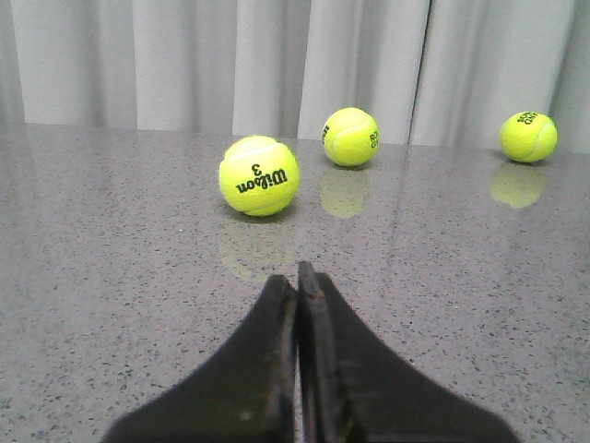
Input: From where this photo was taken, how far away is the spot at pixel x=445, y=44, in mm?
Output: It's 612 millimetres away.
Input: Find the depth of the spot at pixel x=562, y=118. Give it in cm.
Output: Somewhere near 69.6 centimetres.
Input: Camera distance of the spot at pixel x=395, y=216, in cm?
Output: Its depth is about 41.3 centimetres.
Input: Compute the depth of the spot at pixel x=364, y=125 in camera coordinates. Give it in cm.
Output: Looks like 50.8 centimetres.
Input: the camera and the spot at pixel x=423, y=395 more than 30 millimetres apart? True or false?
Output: true
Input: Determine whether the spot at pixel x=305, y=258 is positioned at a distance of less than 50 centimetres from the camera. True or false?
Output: true
